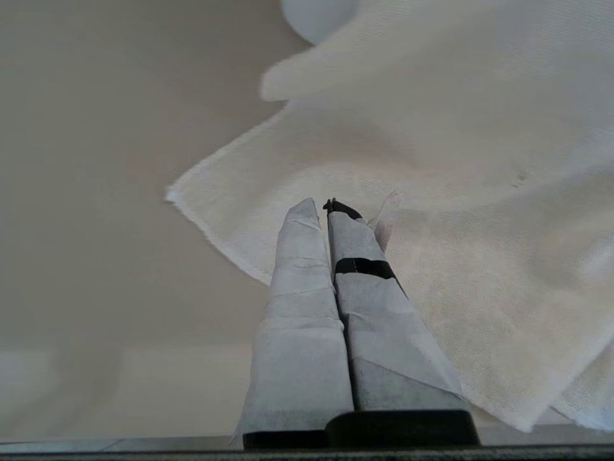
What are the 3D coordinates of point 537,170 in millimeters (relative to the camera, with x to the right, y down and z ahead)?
(89, -23, 161)

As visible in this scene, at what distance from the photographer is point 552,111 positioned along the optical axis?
14.5cm

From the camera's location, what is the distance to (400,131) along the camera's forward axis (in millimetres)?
185

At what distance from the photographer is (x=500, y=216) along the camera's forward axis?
189mm

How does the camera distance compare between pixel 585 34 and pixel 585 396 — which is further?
pixel 585 396

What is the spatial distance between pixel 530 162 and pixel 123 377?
0.19m

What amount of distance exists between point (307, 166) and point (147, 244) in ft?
0.28

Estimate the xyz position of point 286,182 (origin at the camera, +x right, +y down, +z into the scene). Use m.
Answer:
(-0.010, -0.023, 0.199)

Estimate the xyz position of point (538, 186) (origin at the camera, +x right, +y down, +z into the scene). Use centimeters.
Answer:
(9.2, -1.7, 16.6)

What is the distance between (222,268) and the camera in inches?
7.68

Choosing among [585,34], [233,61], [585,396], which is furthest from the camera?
[233,61]

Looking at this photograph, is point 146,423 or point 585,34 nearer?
point 585,34

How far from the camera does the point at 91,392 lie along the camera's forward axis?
17.8 cm

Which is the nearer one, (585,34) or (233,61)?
(585,34)

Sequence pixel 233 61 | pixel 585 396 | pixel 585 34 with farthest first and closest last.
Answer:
pixel 233 61
pixel 585 396
pixel 585 34

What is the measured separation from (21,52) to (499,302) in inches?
11.16

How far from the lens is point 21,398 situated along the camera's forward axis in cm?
17.6

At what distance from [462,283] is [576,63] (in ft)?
0.31

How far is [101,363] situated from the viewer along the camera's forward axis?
181 mm

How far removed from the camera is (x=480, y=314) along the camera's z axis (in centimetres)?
18.1

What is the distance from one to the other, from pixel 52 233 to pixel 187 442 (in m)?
0.12

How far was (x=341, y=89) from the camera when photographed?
0.18 meters

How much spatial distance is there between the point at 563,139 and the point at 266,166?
127 millimetres
